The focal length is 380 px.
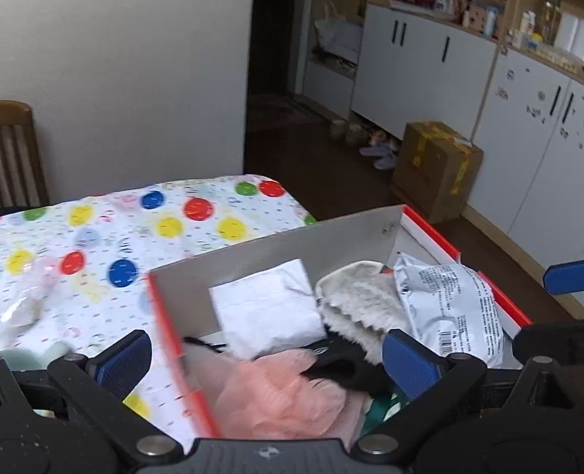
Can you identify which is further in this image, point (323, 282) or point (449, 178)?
point (449, 178)

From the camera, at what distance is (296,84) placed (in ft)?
10.00

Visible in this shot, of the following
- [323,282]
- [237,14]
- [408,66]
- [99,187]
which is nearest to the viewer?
[323,282]

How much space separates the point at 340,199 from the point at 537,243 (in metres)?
1.07

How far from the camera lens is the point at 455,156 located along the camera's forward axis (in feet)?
5.49

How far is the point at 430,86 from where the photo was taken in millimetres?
1952

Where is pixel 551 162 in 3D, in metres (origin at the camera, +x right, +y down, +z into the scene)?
(1.221, -0.350, 1.446)

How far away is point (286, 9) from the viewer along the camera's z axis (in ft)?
8.81

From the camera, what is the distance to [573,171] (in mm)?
1351

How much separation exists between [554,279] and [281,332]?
0.731ft

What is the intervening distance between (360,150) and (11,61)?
6.919ft

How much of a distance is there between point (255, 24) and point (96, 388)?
308.9cm

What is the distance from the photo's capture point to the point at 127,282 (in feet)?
1.35

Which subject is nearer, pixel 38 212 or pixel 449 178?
pixel 38 212

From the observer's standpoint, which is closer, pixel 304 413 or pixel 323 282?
pixel 304 413

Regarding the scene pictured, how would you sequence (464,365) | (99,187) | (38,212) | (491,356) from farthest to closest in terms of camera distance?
(99,187) > (38,212) > (491,356) > (464,365)

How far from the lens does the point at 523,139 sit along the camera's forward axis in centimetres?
154.9

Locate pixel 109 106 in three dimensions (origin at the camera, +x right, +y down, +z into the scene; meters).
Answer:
(-0.576, -0.421, 1.057)

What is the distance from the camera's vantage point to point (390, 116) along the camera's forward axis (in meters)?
2.30

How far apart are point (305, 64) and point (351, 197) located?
152.2 centimetres

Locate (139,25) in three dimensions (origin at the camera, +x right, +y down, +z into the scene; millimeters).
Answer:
(-450, -645, 951)

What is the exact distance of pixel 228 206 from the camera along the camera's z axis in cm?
54.8

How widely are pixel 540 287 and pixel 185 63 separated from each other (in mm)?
1874
